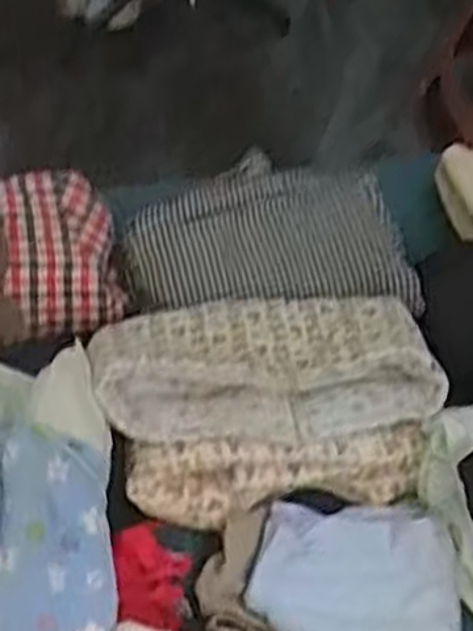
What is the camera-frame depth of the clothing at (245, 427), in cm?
94.0
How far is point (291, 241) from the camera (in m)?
1.031
